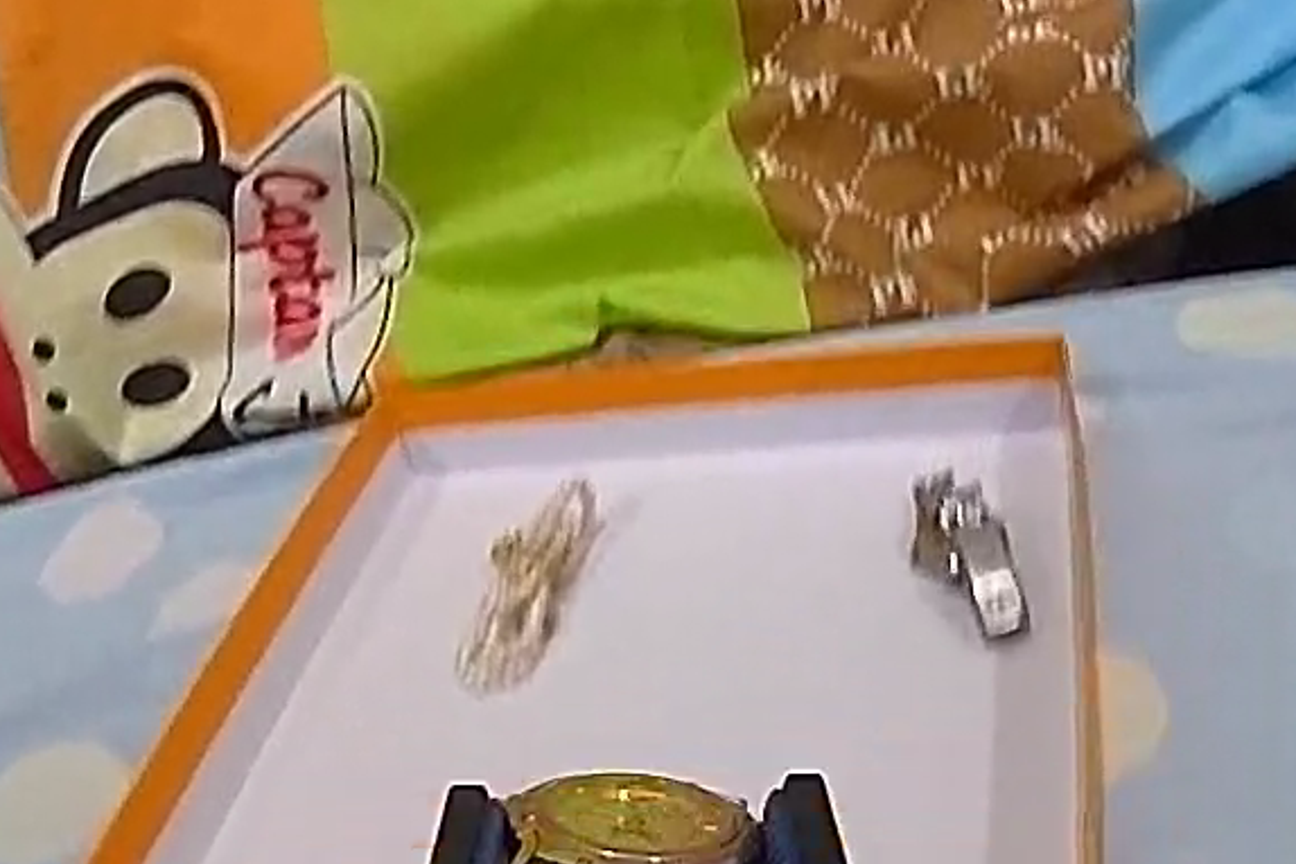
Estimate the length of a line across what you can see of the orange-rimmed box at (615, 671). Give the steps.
True size: about 21.5 cm
Edge pixels: (211, 653), (1093, 694)
Apparent size = sqrt((1093 - 211)^2 + (694 - 653)^2) = 883 px
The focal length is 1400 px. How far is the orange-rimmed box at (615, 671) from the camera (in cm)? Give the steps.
Depth = focal length * true size / apparent size = 1400 * 21.5 / 883 = 34.1 cm
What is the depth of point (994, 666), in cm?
31.5
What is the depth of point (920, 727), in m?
0.306
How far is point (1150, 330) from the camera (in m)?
0.411
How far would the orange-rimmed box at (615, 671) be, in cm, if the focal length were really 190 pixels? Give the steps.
Depth = focal length * true size / apparent size = 190 * 21.5 / 883 = 4.6 cm
